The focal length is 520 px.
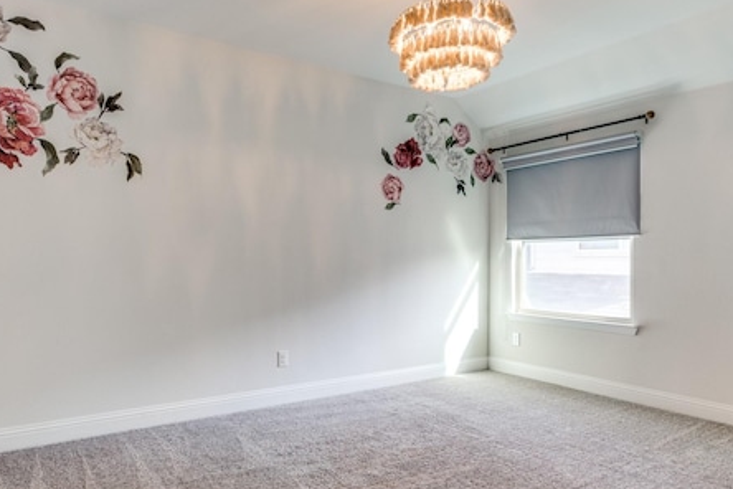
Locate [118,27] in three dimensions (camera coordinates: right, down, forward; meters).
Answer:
(-1.55, -1.34, 3.21)

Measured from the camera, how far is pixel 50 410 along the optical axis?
2.91m

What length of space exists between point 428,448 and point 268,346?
1383mm

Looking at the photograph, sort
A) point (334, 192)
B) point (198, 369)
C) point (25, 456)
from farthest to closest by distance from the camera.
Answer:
point (334, 192)
point (198, 369)
point (25, 456)

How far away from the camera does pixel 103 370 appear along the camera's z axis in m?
3.08

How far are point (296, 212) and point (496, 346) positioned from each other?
2.40 m

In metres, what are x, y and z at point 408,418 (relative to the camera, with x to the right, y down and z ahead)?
(0.28, 1.18, 3.46)

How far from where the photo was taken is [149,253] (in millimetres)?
3252

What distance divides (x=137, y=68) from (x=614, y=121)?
3448mm

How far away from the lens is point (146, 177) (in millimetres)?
3256

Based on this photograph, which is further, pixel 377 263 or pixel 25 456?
pixel 377 263

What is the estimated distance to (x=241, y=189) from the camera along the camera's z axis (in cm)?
362

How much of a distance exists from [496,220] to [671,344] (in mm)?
1818

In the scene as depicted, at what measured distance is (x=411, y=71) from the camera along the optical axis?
7.87 ft

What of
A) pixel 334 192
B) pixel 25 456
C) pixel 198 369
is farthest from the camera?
pixel 334 192

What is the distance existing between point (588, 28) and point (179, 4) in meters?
2.53

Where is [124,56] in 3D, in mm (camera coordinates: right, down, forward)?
(-1514, -1166, 3223)

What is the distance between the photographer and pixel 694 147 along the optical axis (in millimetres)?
3675

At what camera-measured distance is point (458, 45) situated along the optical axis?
2.21 meters

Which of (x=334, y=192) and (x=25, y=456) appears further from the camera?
(x=334, y=192)

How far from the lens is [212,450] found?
2856mm

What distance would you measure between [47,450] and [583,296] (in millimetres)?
3995

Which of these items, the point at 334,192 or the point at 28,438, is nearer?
the point at 28,438
